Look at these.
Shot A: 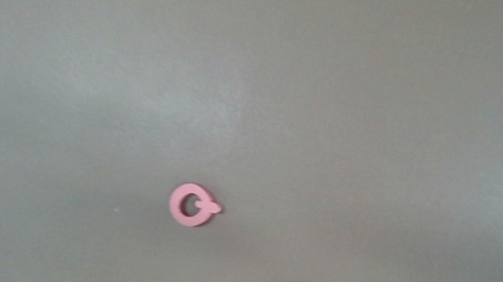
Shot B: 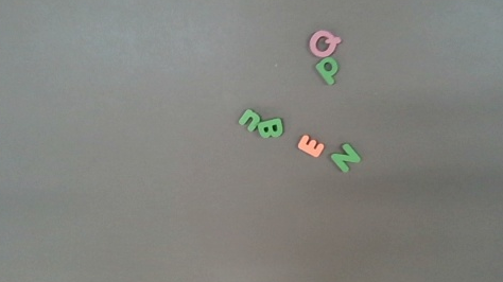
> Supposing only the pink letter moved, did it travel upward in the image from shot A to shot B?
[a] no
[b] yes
b
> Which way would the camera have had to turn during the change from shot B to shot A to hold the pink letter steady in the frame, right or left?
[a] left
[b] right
a
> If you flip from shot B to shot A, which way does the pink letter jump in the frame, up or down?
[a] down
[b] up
a
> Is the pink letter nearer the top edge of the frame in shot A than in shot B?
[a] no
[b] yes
a
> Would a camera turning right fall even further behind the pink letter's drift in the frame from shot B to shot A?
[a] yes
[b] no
a
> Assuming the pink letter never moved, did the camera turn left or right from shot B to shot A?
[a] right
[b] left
a
